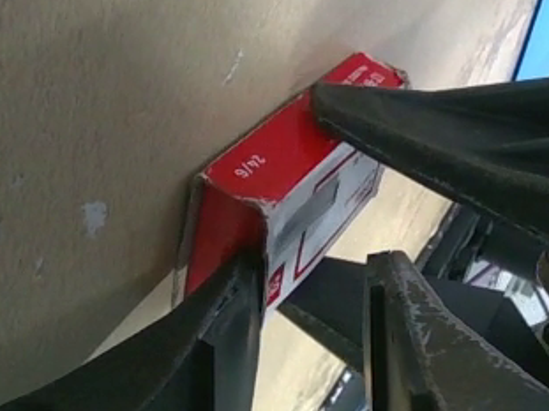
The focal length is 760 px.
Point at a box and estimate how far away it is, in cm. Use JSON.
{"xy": [281, 193], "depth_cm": 14.1}
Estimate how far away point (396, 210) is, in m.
0.316
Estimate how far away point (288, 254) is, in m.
0.152
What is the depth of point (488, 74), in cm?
37.9
